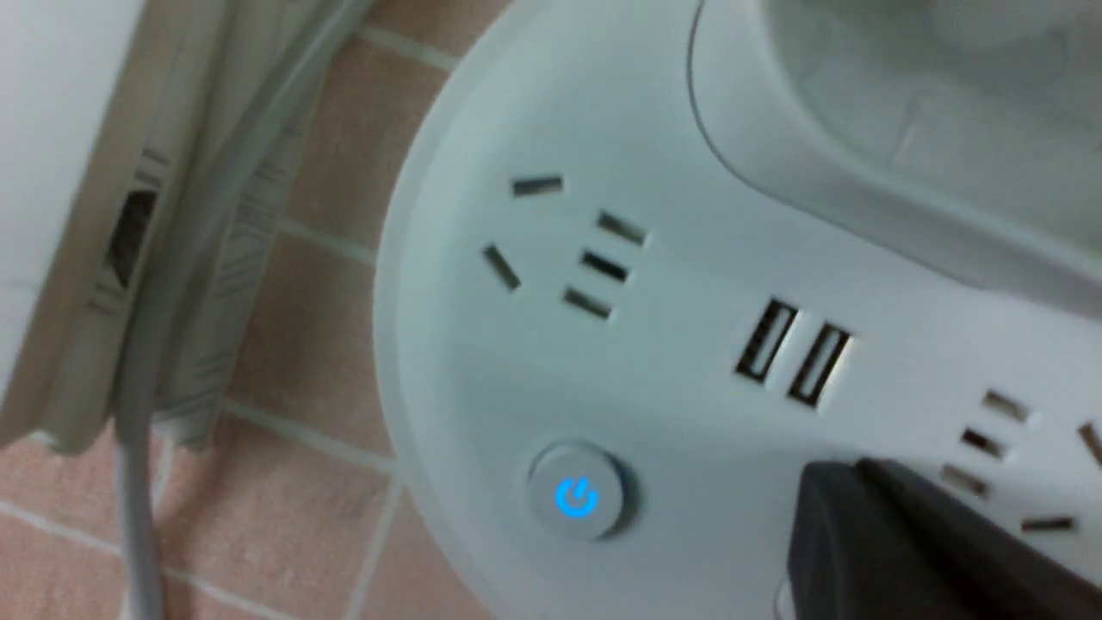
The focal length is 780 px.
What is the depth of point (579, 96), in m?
0.115
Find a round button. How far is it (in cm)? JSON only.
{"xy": [575, 485], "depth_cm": 12.3}
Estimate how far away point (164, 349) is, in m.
0.147
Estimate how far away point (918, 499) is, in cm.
9.8
